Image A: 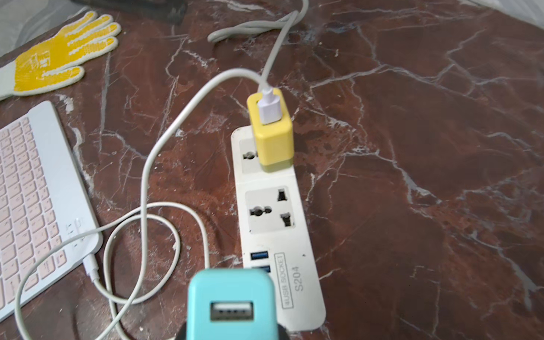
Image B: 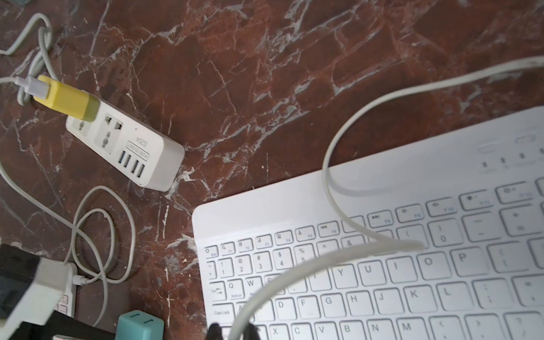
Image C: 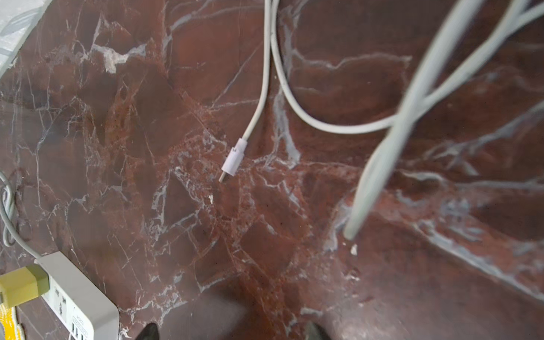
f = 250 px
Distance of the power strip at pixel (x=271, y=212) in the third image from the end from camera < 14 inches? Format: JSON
{"estimate": true}
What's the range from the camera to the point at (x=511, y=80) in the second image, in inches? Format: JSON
{"estimate_in": 7.1}
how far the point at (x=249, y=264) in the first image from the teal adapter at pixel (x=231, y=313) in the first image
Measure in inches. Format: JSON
{"estimate_in": 4.3}
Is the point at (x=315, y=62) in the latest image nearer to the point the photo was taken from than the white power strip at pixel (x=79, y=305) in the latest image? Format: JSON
{"estimate": true}
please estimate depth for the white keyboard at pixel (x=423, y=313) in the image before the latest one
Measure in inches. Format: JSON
{"estimate_in": 6.6}
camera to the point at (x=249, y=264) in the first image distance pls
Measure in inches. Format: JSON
{"estimate_in": 6.8}
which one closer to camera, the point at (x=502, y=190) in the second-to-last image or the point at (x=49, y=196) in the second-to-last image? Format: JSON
{"estimate": "point at (x=502, y=190) in the second-to-last image"}
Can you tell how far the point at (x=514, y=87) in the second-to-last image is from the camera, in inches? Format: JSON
{"estimate_in": 7.1}
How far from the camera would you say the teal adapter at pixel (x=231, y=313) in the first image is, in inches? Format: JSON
{"estimate_in": 2.6}
